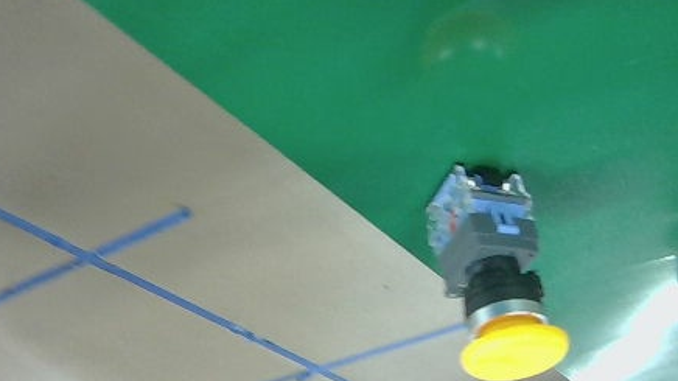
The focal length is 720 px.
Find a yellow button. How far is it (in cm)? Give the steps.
Position in the image: (517, 347)
Opposite edges: (465, 348), (568, 348)
Span in the image = 568 - 465 = 103 px
Actual span ≈ 3.8 cm
Distance = focal length × actual span / span in the image = 720 × 3.8 / 103 = 26.6 cm
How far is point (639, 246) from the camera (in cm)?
34.4
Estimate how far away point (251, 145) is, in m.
0.38
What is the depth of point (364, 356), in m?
0.62
